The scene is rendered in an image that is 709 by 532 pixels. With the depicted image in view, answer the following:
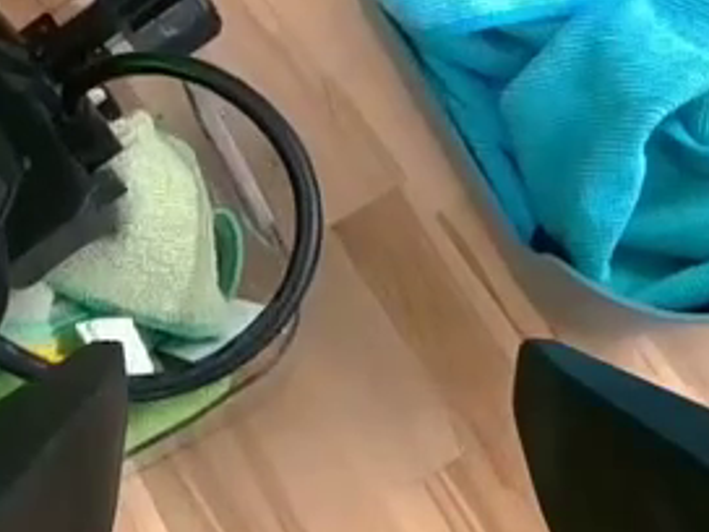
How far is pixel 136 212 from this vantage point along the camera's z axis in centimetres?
27.8

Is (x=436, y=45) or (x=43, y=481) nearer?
(x=43, y=481)

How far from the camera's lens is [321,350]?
0.388 metres

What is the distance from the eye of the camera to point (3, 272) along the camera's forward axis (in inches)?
9.19

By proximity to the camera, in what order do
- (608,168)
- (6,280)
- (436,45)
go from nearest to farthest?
(6,280), (608,168), (436,45)

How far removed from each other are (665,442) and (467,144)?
0.271 meters

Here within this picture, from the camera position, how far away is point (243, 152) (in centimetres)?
41.6

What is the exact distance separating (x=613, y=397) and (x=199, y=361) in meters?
0.198

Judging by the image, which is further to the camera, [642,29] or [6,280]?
[642,29]

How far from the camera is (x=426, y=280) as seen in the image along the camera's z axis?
0.396 metres

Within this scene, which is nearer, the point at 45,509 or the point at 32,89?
the point at 45,509

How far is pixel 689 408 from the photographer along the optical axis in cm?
8.9

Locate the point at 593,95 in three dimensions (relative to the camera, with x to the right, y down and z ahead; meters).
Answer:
(0.080, -0.058, 0.296)

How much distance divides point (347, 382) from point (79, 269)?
0.149 meters

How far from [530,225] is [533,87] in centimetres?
5.6

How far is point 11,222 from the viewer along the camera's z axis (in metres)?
0.244

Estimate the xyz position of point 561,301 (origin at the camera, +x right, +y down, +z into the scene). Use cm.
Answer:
(9.0, 1.5, 39.0)

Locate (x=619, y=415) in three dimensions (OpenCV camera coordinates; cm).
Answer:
(2.5, 1.4, 8.5)

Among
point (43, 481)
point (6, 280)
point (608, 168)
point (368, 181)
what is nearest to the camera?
point (43, 481)

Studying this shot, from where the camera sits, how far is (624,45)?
0.293 metres

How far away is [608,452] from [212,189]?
0.343 m

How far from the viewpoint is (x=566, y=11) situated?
312 mm

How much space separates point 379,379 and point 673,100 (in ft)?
0.561
